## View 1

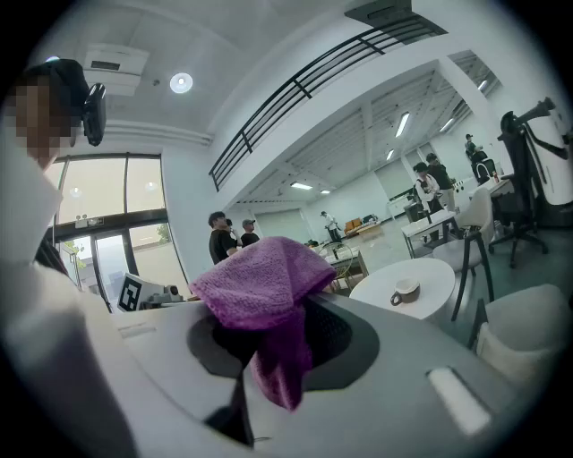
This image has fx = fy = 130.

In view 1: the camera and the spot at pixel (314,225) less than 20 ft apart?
yep
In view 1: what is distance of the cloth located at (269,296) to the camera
about 0.3 ft
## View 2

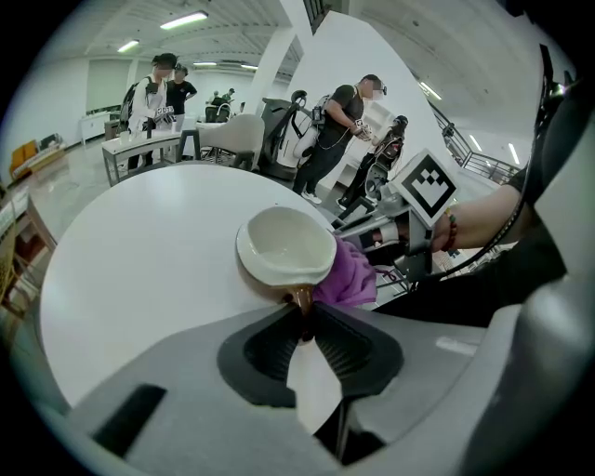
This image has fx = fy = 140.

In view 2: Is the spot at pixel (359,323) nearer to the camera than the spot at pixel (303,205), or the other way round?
the spot at pixel (359,323)
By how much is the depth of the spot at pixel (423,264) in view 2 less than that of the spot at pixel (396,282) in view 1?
0.9 ft
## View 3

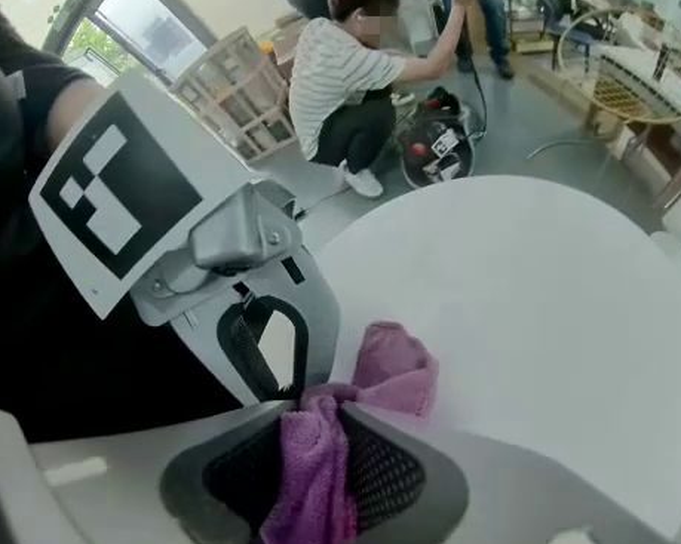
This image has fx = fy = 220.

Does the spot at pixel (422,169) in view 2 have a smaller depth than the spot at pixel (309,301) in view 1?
nope
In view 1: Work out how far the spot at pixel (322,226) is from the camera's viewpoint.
about 15.8 ft
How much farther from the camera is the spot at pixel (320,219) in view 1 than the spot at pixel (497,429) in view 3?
15.6 ft
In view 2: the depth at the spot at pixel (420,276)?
about 0.5 ft
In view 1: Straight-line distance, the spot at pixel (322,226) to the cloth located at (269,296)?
about 16.1 ft
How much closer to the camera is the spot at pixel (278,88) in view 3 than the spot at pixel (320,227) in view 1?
11.5 ft
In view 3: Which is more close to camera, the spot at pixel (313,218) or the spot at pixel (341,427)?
the spot at pixel (341,427)
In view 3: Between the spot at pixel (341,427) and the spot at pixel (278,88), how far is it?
about 6.3 ft
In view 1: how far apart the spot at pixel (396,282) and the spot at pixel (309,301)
about 1.8 ft
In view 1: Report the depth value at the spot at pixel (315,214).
about 16.2 ft
